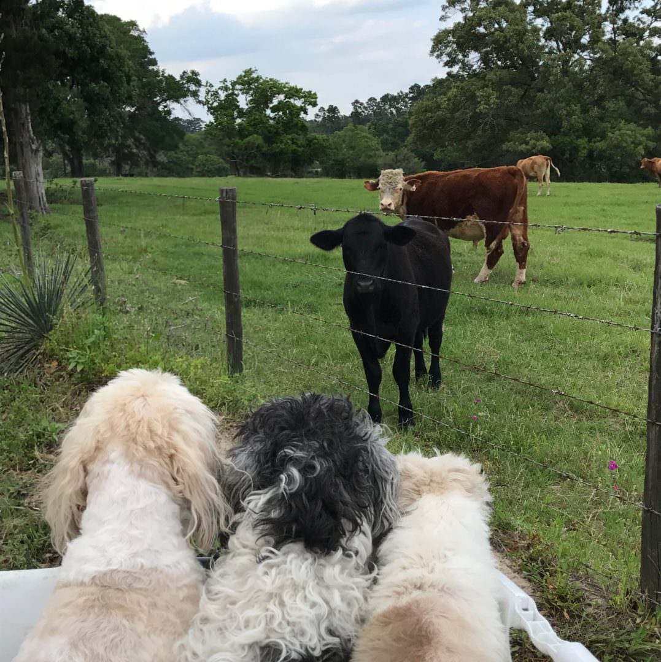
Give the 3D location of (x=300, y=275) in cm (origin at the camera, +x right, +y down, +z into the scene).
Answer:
(-49, -91, 1028)

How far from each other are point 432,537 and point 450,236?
32.4 feet

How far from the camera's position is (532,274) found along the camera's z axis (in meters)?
10.2

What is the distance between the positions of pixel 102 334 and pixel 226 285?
109 centimetres

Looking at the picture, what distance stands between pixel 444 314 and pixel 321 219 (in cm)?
1104

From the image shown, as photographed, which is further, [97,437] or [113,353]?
[113,353]

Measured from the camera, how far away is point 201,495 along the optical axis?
227 centimetres

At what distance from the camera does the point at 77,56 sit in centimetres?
1836

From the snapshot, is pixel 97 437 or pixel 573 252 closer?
pixel 97 437

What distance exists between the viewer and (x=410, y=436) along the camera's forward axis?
14.9 ft

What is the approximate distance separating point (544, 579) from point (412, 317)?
2551mm

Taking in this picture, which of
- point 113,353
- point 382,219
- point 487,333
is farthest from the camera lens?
point 382,219

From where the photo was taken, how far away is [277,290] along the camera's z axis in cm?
922

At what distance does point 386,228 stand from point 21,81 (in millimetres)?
15433

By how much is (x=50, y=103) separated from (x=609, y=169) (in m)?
33.7

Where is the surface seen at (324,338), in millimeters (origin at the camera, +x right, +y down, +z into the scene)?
(-65, 82, 6691)

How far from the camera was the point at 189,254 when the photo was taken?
1270 cm

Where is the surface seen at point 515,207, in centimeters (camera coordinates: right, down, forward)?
(309, -206, 1048)

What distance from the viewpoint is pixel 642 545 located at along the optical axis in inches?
104

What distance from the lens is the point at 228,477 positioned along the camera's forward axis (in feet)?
7.88

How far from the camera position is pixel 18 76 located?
16234 mm

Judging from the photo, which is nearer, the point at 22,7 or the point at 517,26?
the point at 22,7

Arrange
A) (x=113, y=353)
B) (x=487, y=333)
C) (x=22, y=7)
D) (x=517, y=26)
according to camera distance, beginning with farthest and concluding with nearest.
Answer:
(x=517, y=26)
(x=22, y=7)
(x=487, y=333)
(x=113, y=353)
